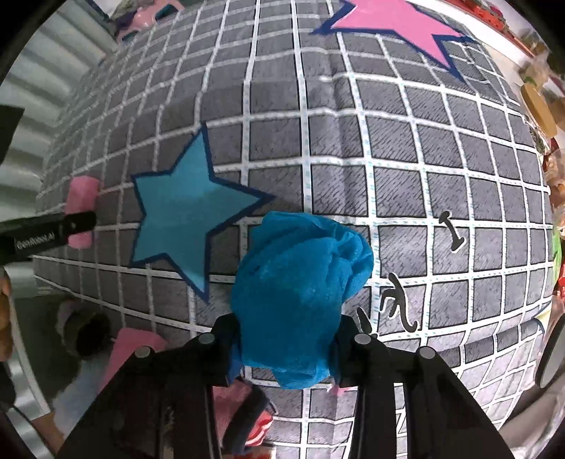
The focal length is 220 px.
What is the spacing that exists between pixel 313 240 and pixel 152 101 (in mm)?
214

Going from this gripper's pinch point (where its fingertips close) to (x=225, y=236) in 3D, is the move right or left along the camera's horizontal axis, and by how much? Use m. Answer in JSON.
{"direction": "left", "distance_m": 0.041}

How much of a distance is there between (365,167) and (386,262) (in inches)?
2.44

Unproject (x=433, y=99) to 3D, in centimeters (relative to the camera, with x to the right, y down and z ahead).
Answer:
(12.2, -11.7, 11.9)

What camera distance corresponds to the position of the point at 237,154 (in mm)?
141

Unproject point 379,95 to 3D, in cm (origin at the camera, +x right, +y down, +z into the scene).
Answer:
(7.1, -11.0, 12.6)

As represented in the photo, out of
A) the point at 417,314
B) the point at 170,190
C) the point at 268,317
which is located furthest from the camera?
the point at 170,190

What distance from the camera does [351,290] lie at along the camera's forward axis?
0.336 ft

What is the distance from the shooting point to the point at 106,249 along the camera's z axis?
6.22 inches

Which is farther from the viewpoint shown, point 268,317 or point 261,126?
point 261,126

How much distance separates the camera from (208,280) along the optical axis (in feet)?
0.464

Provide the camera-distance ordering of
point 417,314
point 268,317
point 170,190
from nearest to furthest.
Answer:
point 268,317
point 417,314
point 170,190

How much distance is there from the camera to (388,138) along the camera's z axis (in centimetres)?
12.5

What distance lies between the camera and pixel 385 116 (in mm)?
125

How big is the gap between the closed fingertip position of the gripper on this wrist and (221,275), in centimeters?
4.7

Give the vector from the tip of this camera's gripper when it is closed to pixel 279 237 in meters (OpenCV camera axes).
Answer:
(-0.003, -0.038, -0.028)

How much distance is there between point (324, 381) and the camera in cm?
12.6

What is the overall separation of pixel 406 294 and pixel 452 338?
0.061 m

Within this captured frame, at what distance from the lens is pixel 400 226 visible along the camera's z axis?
0.124 m

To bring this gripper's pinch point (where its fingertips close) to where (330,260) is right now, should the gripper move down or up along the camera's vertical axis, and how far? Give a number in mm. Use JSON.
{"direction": "up", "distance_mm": 28}

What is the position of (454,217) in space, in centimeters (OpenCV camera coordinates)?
(11.9, -1.7, 11.8)

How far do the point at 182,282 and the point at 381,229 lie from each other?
141 mm

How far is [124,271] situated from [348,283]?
18.1 cm

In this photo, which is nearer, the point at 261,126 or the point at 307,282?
the point at 307,282

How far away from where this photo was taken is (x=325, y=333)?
0.270 feet

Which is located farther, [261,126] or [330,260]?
[261,126]

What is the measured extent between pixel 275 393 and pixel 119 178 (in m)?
0.231
